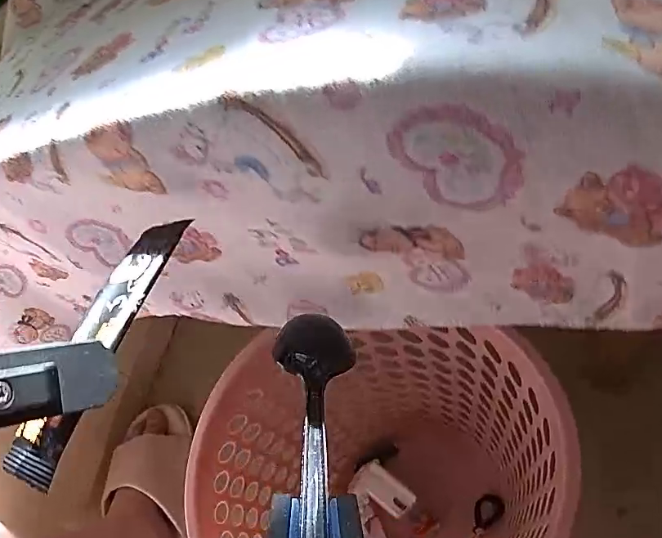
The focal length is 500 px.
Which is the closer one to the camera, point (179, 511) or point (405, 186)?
point (405, 186)

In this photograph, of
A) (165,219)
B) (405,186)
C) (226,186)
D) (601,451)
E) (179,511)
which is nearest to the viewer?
(405,186)

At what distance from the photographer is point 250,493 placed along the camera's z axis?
1.131 feet

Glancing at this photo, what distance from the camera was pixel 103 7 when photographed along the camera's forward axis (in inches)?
10.03

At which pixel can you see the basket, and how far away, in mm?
[509,417], 343 mm

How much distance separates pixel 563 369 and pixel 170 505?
0.43 meters

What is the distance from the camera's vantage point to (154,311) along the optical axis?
0.26 m

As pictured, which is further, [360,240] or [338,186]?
[360,240]

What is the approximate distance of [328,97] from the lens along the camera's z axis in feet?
0.41

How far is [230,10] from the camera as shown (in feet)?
0.56

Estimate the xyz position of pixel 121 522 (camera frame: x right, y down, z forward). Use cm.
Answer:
(-21.3, 24.6, 42.4)

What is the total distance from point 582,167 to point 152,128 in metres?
0.12

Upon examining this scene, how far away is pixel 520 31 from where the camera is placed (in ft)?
0.36

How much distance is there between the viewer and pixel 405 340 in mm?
361

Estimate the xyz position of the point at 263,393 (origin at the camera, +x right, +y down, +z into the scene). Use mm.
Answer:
(-49, 90, 355)

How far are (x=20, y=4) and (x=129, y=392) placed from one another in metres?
0.46

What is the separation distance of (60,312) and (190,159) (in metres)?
0.27

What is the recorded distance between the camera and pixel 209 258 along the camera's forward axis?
0.22m

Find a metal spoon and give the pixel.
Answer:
(313, 417)
